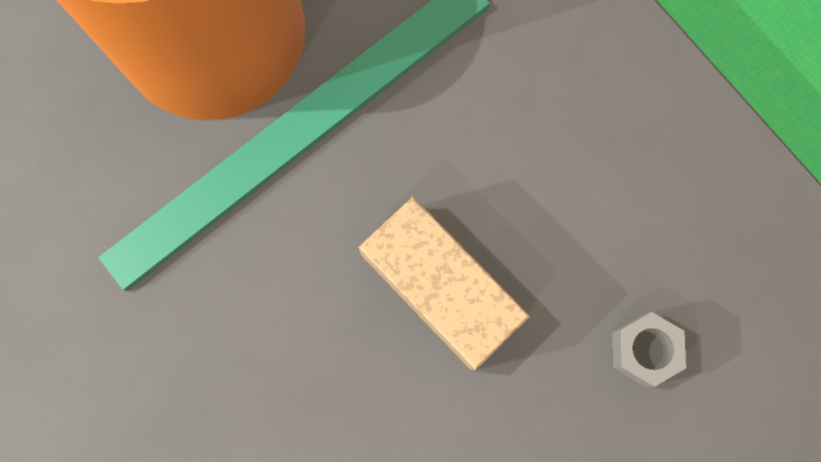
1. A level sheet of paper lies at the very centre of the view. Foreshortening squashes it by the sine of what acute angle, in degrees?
80
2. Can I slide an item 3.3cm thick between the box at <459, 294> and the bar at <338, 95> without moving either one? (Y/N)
Y
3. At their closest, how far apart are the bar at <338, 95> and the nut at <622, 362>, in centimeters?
14.2
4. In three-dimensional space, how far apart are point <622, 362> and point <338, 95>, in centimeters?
16.2
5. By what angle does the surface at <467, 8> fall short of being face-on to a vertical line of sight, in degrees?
1
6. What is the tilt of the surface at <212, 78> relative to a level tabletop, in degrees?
90
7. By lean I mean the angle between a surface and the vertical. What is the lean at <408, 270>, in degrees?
90
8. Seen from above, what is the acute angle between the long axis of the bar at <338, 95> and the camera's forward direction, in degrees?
48
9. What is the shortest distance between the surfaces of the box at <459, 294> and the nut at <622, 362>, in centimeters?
3.8
